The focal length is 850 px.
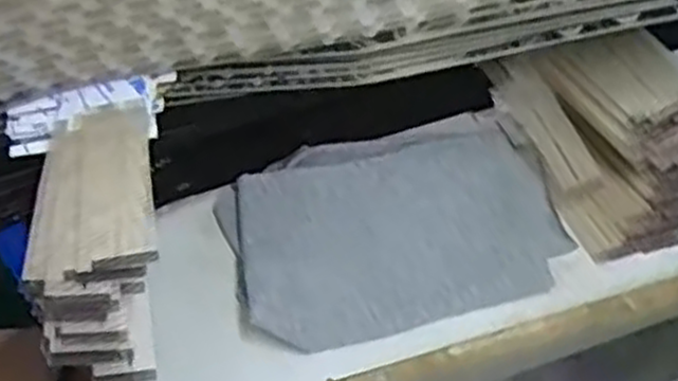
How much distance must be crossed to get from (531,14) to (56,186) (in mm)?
224

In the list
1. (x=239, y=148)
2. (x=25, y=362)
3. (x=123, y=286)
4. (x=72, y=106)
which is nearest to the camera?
(x=123, y=286)

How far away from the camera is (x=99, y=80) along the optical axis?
1.253ft

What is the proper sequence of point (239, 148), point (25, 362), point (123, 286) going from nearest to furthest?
point (123, 286) → point (239, 148) → point (25, 362)

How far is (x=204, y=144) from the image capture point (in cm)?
42.3

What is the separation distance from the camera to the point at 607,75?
1.392 feet

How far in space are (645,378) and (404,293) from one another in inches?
4.24

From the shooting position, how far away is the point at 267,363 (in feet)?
1.226

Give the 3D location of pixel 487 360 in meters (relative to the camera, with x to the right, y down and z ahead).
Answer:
(0.065, 0.074, 0.377)

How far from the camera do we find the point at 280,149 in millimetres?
449

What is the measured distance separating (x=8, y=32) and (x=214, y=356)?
0.537 feet

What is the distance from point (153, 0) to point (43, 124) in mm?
80

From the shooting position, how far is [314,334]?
14.95 inches

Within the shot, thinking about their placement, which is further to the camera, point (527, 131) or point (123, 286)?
point (527, 131)

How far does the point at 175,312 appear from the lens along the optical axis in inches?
15.24

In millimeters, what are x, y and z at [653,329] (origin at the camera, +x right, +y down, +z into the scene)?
(137, 61, 378)

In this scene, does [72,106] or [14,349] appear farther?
[14,349]

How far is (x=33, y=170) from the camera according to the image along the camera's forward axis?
1.250 ft

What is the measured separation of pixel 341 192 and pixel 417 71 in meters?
0.078

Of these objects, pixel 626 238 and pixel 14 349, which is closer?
pixel 626 238

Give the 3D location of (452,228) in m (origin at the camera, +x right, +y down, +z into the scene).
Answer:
(0.055, 0.018, 0.417)

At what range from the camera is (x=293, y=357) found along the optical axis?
14.73 inches

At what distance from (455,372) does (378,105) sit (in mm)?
154
